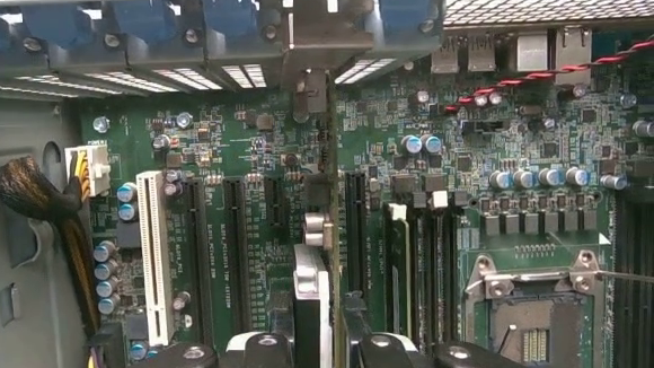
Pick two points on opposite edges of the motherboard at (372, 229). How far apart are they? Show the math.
Physical size ~ 27.6 cm
Opposite edges: (91, 229), (616, 229)
Apparent size = 616 - 91 = 525 px
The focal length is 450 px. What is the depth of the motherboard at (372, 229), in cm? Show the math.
Depth = focal length * physical size / apparent size = 450 * 27.6 / 525 = 23.7 cm
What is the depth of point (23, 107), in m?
0.184
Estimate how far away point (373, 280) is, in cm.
23.3
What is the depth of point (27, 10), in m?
0.098
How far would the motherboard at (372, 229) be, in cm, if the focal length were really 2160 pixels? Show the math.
Depth = focal length * physical size / apparent size = 2160 * 27.6 / 525 = 113.6 cm
